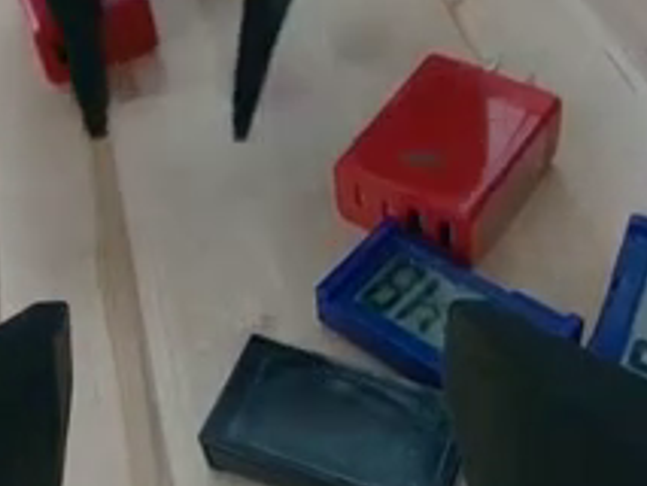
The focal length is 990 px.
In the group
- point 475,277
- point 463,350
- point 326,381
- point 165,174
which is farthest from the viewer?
point 165,174

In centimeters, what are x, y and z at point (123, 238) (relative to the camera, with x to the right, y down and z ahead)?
(-6.5, -0.2, 31.3)

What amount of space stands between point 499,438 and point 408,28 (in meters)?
0.288

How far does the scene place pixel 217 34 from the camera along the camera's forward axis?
14.74 inches

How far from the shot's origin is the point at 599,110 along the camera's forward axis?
13.13 inches

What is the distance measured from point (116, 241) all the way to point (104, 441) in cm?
7.1

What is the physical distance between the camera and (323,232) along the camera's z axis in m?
0.309

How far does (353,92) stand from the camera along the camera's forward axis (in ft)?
1.142

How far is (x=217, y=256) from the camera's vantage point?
30.7 cm

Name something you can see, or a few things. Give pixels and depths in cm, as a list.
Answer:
- red block (448, 150): 29.2 cm

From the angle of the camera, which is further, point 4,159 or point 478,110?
point 4,159

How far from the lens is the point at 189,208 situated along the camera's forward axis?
0.319m

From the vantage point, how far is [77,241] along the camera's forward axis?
31.4cm

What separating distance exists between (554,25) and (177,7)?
143mm

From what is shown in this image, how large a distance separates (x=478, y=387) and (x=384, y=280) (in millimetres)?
181

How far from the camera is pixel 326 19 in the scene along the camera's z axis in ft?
1.227

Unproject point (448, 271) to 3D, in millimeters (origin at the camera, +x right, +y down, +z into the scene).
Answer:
(33, 7, 281)

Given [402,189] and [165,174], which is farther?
[165,174]
